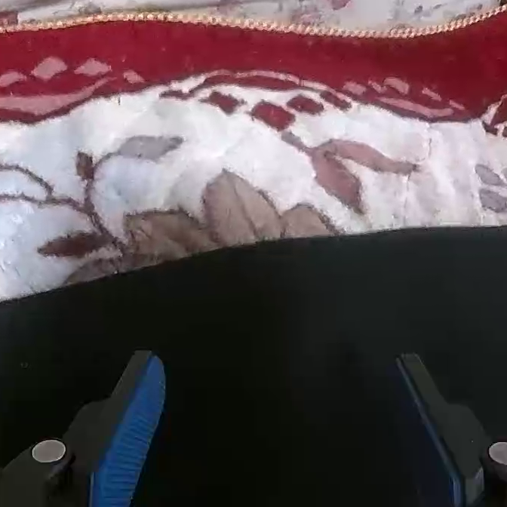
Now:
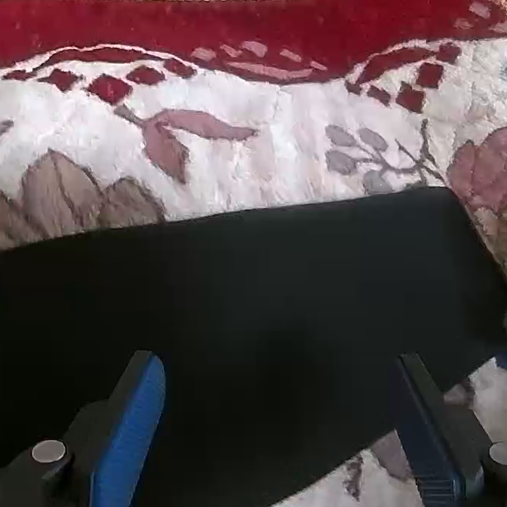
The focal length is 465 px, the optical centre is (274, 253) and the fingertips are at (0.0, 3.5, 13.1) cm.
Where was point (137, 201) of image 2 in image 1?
[318, 228]
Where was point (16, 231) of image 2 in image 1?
[197, 246]
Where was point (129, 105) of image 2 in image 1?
[295, 132]
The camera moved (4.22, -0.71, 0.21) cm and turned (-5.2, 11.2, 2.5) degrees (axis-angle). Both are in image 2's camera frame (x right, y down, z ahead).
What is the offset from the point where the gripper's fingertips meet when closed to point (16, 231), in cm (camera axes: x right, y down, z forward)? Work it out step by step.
Match in image 1: (197, 246)
Lens distortion: too large to triangulate
Depth ≈ 17.5 cm
Right of the camera ≈ -10.9 cm
Down from the camera ≈ -0.9 cm
From the fingertips = (right, down, depth) − fingertips = (-10.9, -0.9, 17.5) − (0.0, 3.5, 13.1) = (-10.9, -4.4, 4.4) cm
Between the fingers? no
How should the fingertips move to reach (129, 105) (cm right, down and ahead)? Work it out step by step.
Match in image 1: (295, 132)
Lens distortion: too large to triangulate
Depth ≈ 25.2 cm
Right of the camera ≈ -8.4 cm
Down from the camera ≈ -8.6 cm
From the fingertips = (right, down, depth) − fingertips = (-8.4, -8.6, 25.2) − (0.0, 3.5, 13.1) = (-8.4, -12.1, 12.1) cm
Between the fingers? no
